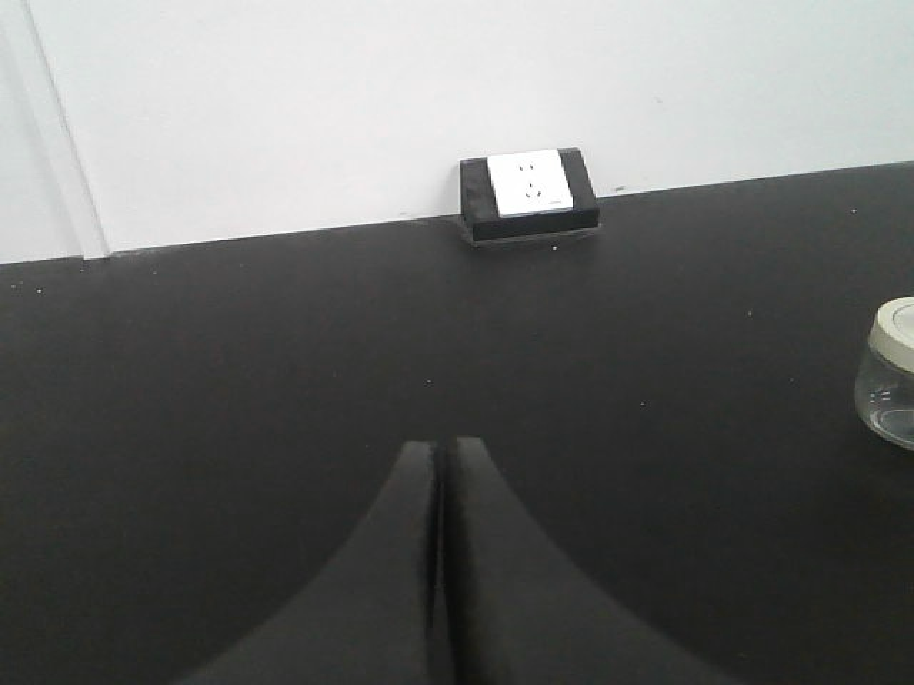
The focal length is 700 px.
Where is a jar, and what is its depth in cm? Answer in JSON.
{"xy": [883, 393], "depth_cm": 45.3}
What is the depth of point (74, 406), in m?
0.56
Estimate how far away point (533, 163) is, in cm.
82.1
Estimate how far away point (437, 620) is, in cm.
9.8
